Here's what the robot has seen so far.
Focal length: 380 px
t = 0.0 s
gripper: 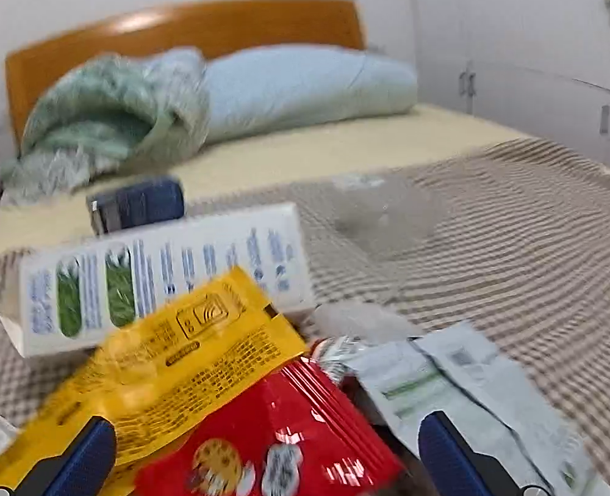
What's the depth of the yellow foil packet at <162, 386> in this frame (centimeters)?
15.5
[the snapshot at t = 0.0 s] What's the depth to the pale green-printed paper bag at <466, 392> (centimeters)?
15.8
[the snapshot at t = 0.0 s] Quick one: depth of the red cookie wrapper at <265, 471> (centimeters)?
11.0
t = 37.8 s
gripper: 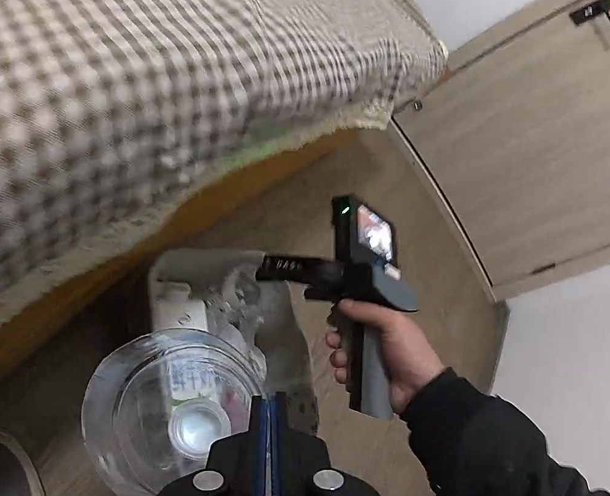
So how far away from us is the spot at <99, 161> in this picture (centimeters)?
14.2
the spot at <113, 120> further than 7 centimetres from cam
Yes
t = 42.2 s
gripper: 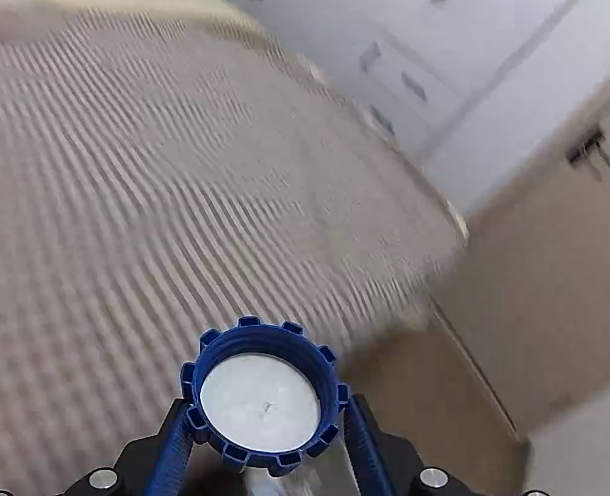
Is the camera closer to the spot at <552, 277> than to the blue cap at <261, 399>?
No
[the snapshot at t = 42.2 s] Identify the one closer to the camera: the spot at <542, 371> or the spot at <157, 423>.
spot at <157, 423>
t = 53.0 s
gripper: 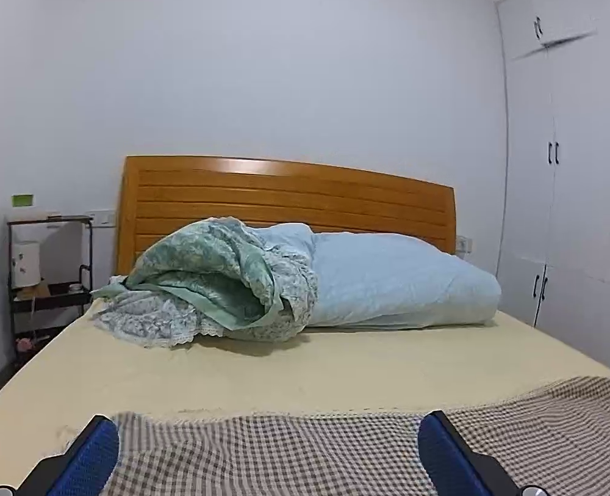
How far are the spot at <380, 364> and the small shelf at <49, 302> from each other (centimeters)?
130.4
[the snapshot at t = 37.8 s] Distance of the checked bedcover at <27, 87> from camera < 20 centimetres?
Yes
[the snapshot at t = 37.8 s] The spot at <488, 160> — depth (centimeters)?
122.2
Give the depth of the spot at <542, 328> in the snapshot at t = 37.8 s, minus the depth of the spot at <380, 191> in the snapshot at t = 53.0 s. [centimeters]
-65.1
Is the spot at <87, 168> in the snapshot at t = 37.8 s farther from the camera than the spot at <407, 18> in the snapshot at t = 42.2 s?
No
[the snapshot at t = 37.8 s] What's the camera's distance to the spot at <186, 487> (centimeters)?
6.6
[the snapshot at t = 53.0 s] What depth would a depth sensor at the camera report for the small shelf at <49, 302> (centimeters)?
128.4
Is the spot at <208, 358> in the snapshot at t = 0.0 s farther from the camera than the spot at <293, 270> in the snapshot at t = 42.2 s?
No
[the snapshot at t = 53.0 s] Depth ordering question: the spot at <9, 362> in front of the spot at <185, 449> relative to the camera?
No
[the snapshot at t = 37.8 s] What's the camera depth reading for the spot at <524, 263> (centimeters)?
129.8
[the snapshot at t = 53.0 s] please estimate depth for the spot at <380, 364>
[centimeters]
88.1
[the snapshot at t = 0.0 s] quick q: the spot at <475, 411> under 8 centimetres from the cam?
No
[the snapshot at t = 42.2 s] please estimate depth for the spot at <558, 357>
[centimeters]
119.9
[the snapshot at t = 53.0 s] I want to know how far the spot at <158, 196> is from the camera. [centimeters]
154.9
